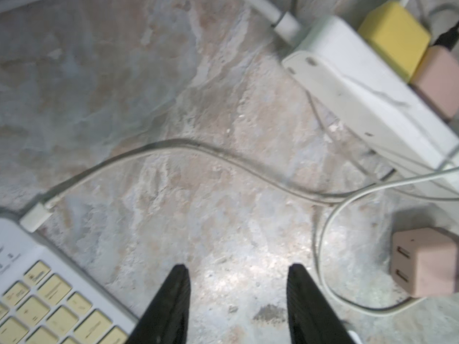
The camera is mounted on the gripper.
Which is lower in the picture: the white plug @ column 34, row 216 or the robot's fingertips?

the robot's fingertips

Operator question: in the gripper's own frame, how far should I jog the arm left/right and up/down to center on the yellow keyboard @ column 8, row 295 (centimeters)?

left: 14.5 cm, down: 6.6 cm

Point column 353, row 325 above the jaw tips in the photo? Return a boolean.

false

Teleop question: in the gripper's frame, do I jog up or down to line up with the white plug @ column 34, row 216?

down

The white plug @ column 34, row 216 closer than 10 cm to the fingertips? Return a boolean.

false

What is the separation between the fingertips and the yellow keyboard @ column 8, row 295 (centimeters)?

approximately 16.3 cm

